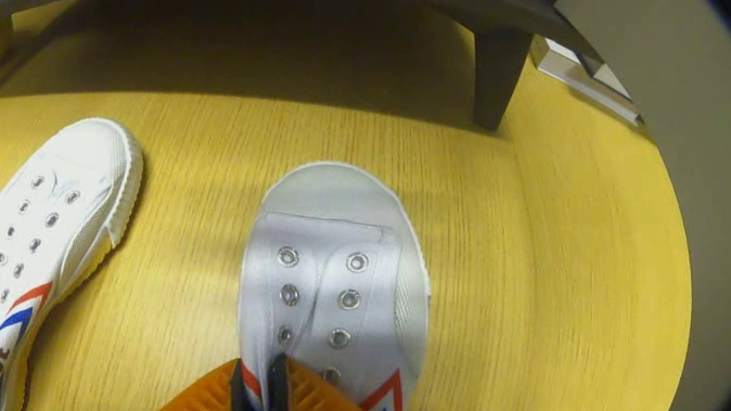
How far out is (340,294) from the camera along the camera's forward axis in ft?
0.476

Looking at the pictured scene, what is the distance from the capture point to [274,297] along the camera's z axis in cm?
13.5

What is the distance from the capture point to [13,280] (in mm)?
93

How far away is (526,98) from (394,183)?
197 millimetres

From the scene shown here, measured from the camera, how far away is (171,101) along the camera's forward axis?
0.201 m

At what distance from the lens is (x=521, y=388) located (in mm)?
170

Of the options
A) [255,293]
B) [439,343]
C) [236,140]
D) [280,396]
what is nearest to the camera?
[280,396]

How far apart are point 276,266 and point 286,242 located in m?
0.013

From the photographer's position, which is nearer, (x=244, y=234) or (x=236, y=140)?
(x=244, y=234)

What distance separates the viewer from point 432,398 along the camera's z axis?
0.156 metres

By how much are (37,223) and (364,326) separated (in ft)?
0.558

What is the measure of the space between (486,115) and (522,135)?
0.045 m

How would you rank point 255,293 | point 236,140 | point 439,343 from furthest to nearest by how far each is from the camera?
point 236,140
point 439,343
point 255,293

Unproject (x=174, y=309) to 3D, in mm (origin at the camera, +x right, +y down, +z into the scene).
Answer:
(-92, 60, 144)

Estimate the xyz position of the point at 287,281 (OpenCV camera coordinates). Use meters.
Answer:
(-0.032, 0.037, 0.140)

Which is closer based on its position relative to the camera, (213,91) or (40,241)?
(40,241)

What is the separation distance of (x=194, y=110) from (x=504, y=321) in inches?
9.79

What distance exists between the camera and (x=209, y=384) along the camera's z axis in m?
0.105

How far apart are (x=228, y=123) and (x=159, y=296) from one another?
0.129 meters

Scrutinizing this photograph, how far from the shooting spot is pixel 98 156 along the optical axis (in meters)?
0.140

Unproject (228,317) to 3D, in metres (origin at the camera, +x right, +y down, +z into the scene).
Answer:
(-0.065, 0.063, 0.150)

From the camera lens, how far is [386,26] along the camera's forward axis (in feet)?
0.983

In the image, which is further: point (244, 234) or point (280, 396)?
point (244, 234)
